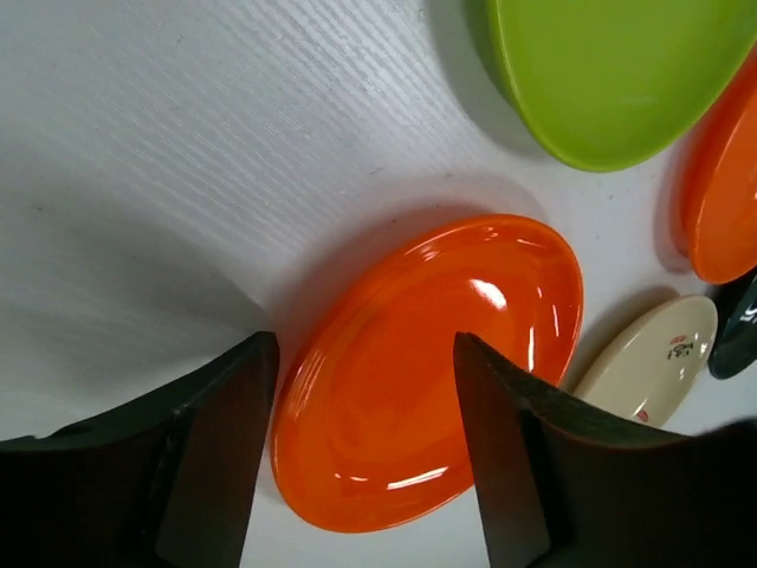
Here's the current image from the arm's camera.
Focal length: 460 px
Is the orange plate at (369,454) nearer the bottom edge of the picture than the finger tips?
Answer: yes
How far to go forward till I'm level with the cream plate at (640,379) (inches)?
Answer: 2.9
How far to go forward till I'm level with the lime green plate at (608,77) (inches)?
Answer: 3.4
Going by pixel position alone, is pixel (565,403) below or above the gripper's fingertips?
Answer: below
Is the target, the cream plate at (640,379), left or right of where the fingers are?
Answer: right
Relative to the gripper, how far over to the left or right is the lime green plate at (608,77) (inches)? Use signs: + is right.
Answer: 3.5
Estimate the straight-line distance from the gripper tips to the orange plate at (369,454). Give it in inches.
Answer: 2.8
